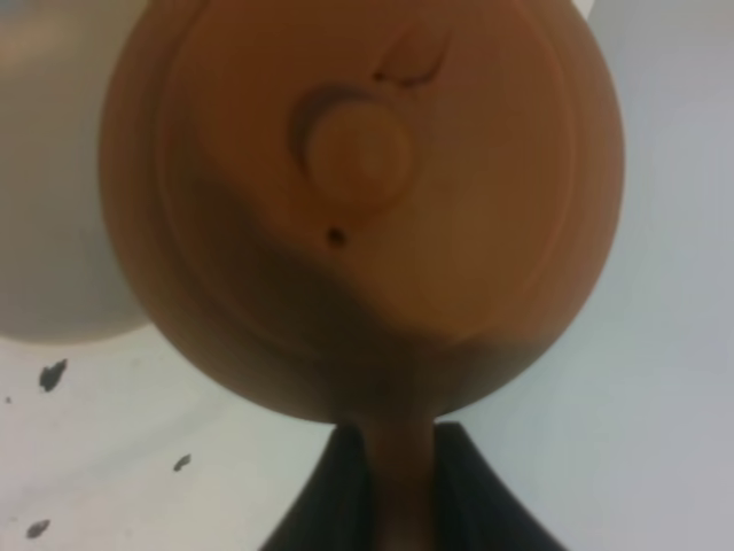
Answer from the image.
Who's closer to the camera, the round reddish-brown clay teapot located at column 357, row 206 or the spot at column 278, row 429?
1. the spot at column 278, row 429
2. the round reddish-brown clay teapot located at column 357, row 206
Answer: 2
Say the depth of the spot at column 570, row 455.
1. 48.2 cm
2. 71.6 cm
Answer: 1
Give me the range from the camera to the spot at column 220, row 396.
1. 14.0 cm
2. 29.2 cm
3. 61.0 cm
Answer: 2
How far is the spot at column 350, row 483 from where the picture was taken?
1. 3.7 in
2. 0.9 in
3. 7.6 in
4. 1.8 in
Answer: 1
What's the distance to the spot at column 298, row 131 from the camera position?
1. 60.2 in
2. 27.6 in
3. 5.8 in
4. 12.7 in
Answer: 3
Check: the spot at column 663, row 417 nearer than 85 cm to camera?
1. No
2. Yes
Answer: 2
